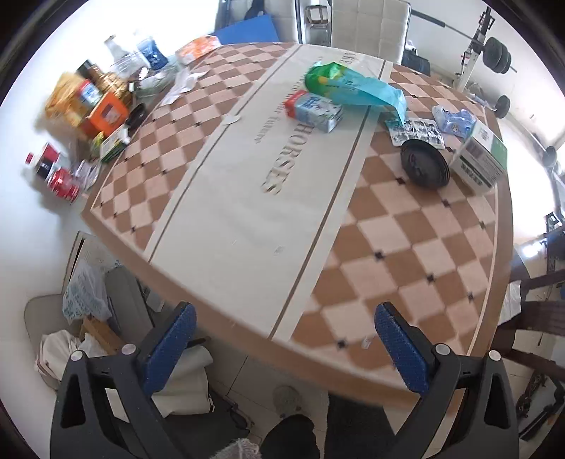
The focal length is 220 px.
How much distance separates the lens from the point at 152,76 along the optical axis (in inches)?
15.78

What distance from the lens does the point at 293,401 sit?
74.9 cm

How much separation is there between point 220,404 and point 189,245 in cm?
94.4

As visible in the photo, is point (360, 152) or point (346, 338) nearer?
point (346, 338)

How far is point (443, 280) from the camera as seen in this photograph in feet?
0.70

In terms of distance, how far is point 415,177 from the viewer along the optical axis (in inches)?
9.63

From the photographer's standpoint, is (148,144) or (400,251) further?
(148,144)

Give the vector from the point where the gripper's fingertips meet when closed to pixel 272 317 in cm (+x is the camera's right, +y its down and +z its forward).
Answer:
(-1.3, 5.4, 10.7)

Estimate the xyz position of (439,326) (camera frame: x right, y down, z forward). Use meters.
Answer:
(0.191, 0.105, 0.201)

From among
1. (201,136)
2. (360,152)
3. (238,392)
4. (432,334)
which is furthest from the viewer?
(238,392)

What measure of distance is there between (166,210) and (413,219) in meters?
0.35

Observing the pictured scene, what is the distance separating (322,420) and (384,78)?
1263 mm

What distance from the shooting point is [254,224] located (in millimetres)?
270

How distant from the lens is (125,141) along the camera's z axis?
0.36 meters

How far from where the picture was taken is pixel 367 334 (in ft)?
0.71

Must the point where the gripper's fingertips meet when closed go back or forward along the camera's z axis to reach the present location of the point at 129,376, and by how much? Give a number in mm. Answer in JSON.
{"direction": "back", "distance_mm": 84}

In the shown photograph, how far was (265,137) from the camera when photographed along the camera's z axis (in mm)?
304

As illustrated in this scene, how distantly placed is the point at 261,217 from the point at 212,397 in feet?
3.28

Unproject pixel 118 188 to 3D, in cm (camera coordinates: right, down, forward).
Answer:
(-33.9, -10.7, 33.8)

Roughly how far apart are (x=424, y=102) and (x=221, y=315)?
1.634ft

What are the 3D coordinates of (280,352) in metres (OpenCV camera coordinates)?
(-0.004, 0.129, 0.226)

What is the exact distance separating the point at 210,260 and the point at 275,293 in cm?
9.4

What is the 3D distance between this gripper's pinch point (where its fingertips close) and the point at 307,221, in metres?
0.14

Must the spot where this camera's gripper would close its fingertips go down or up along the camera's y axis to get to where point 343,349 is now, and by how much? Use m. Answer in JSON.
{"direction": "down", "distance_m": 0.088}

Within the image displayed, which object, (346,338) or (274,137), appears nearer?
(346,338)

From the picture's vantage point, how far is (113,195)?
33.6cm

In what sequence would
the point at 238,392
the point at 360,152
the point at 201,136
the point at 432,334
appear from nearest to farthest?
1. the point at 432,334
2. the point at 360,152
3. the point at 201,136
4. the point at 238,392
